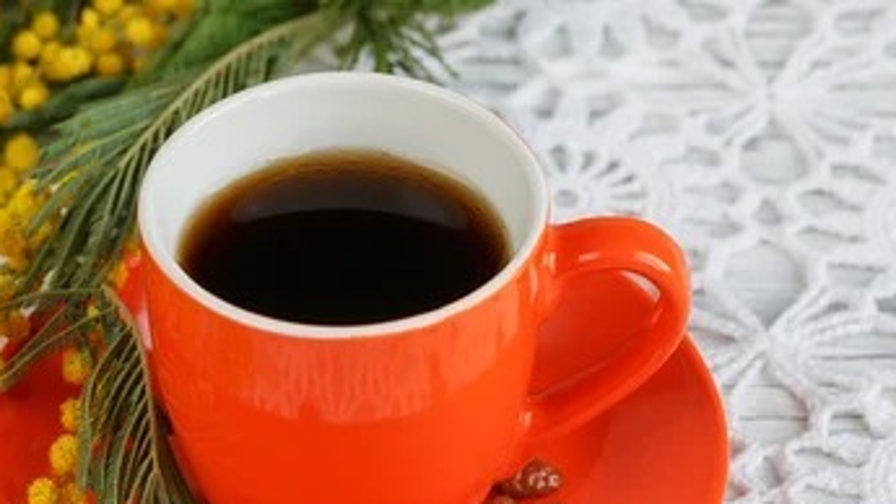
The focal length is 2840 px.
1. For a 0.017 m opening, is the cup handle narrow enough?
no
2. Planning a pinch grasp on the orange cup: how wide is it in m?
I'd say 0.100 m.
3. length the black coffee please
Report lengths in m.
Around 0.065 m, longest side.
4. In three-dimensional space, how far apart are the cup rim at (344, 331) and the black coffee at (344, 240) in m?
About 0.057 m.
